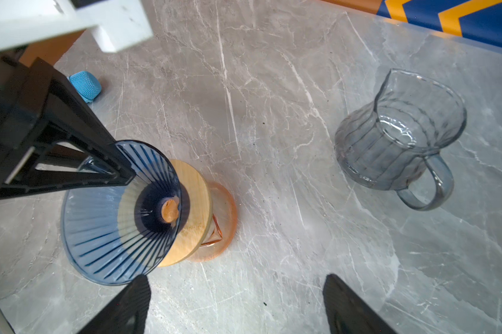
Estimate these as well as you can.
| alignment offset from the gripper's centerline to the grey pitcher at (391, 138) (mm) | right: 147, up: 28 |
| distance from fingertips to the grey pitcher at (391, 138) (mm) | 192 |
